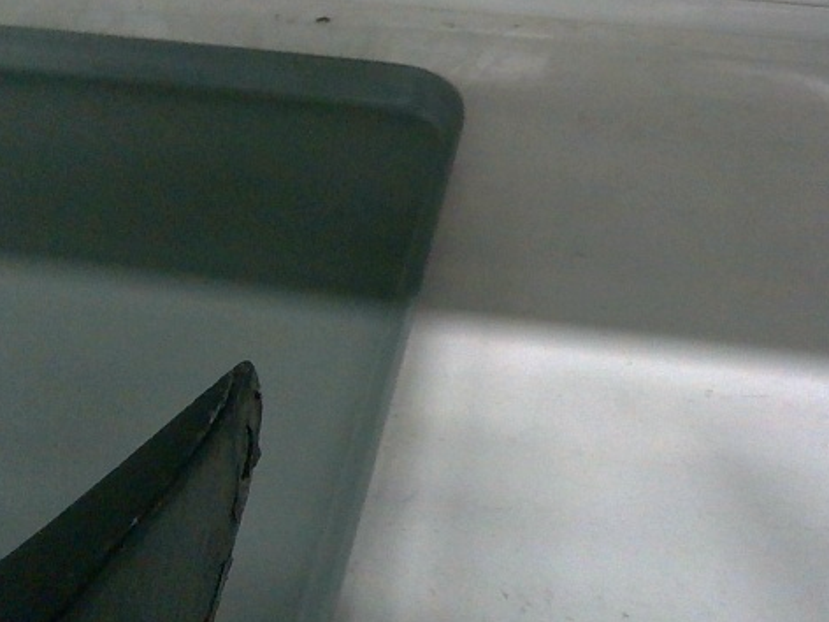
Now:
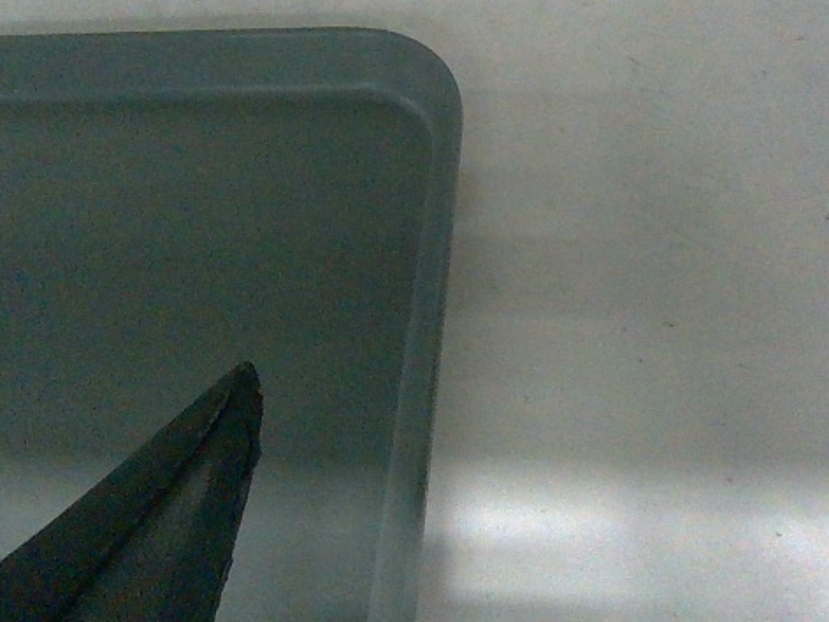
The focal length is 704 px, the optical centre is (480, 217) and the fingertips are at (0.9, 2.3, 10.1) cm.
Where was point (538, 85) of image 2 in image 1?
[515, 119]
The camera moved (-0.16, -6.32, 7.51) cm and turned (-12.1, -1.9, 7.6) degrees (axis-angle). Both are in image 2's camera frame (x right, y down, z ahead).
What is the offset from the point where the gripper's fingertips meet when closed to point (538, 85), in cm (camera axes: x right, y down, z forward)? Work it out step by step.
Same point in image 1: (515, 119)
Lens distortion: small
Without the rotation = (515, 119) rotated by (12.1, 1.9, -7.6) degrees = (517, -45)
Parallax in y = -45 − 85 = -130 px
Pixels from centre = -45 − 217 = -262 px
Depth = (focal length × move down − pixels from centre × move ahead) ÷ parallax = (704 × (-6.32) − (-262) × 7.51) ÷ (-130) = (-4449.28 − (-1967.62)) ÷ (-130) = -2481.66 ÷ (-130) = 19.1 cm
Right of the camera = (x − centre x) × depth ÷ focal length = (538 − 480) × 19.1 ÷ 704 = 1.6 cm
Down from the camera = (y − centre y) × depth ÷ focal length = (85 − 217) × 19.1 ÷ 704 = -3.6 cm
From the fingertips = (right, down, depth) − fingertips = (1.6, -3.6, 19.1) − (0.9, 2.3, 10.1) = (0.7, -5.9, 9.0) cm
Between the fingers? no
